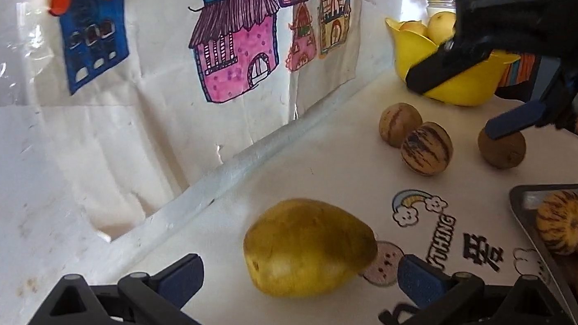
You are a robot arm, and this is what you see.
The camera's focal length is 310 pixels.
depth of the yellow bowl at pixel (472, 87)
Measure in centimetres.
36.2 centimetres
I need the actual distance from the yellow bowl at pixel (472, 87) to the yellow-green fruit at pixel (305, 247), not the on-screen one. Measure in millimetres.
364 millimetres
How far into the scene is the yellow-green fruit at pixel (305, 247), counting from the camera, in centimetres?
13.8 centimetres
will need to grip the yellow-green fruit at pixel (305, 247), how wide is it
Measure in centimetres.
6.8 centimetres
